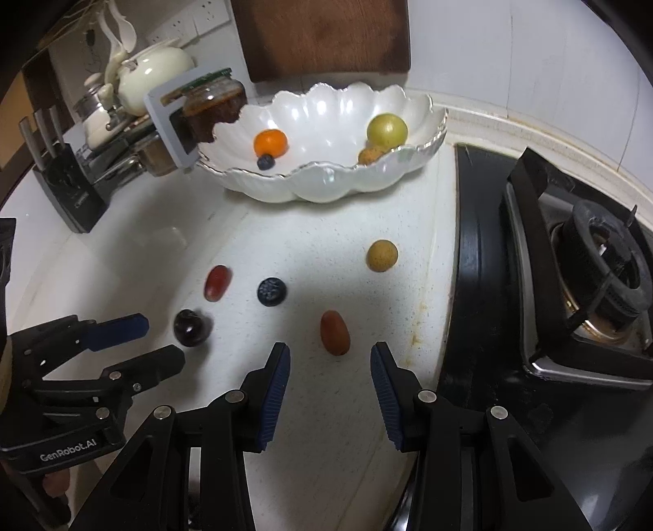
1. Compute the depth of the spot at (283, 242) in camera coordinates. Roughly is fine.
0.22 m.
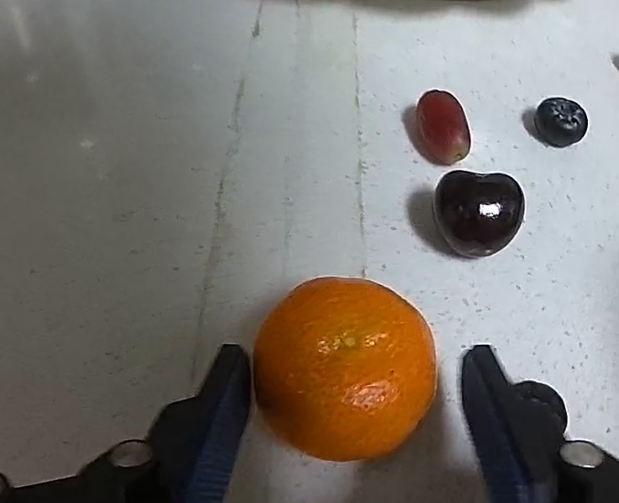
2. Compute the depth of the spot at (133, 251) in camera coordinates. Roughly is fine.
0.17 m.
